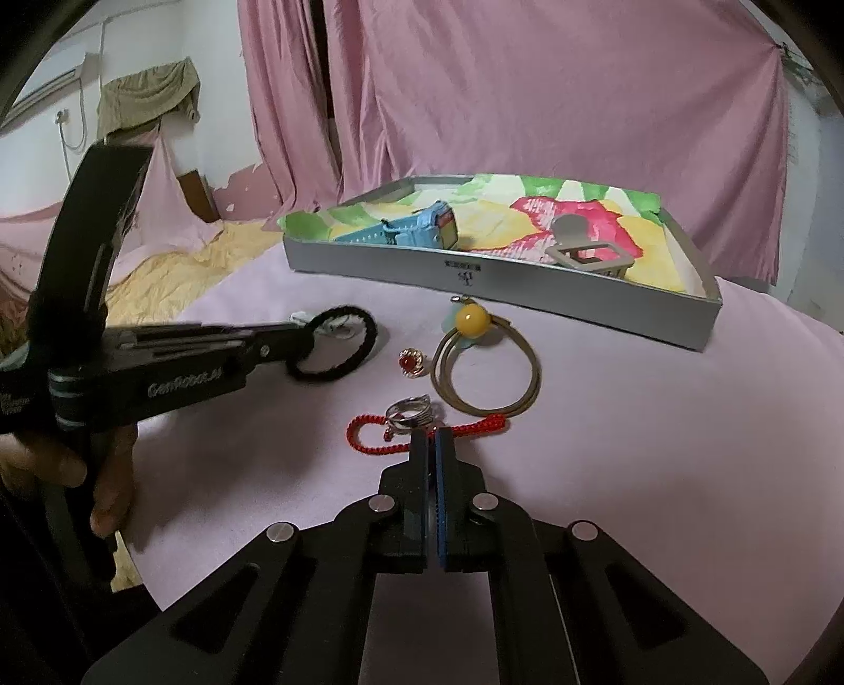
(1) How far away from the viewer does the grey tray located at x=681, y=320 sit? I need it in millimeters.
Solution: The depth is 141 millimeters.
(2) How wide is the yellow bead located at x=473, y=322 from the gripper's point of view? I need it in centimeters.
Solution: I'd say 1.8 centimeters.
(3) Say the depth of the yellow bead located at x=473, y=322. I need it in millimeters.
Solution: Estimated at 161 millimeters.
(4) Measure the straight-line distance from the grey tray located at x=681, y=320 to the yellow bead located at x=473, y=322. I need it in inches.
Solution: Roughly 4.9 inches.
